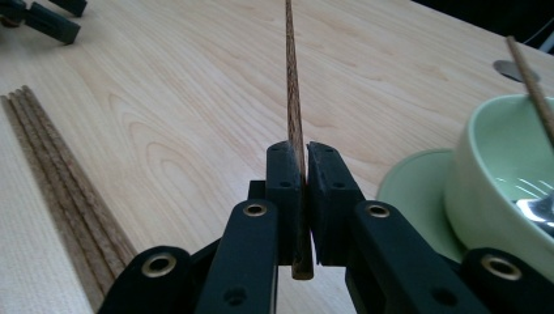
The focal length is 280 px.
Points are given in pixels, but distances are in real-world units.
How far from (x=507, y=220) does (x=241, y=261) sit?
12.2cm

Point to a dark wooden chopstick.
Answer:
(293, 98)

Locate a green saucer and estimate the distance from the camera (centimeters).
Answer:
(412, 190), 19.8 centimeters

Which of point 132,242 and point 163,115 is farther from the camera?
point 163,115

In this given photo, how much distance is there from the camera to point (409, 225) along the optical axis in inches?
2.62

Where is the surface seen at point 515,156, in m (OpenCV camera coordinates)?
(0.159, -0.001, 0.187)

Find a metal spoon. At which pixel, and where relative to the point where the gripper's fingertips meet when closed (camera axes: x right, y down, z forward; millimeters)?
[538,209], offset (141, 21, 48)

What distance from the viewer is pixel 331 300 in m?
0.153

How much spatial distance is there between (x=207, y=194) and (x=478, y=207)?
0.153m

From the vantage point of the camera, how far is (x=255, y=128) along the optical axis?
23.4 cm

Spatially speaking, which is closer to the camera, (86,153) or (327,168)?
(327,168)

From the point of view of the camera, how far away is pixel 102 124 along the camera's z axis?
0.741 ft

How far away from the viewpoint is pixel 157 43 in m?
0.313

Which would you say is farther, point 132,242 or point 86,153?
point 86,153

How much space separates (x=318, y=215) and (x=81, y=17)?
40.3 cm

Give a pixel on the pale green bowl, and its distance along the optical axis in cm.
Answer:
(497, 190), 12.0 cm

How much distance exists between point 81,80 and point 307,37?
0.809 ft

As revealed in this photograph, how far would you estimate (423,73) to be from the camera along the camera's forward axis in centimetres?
31.0

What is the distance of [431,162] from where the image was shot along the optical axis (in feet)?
0.710

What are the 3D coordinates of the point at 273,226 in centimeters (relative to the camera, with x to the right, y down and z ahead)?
(0.0, 1.6, 6.6)

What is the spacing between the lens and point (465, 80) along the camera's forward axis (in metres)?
0.308
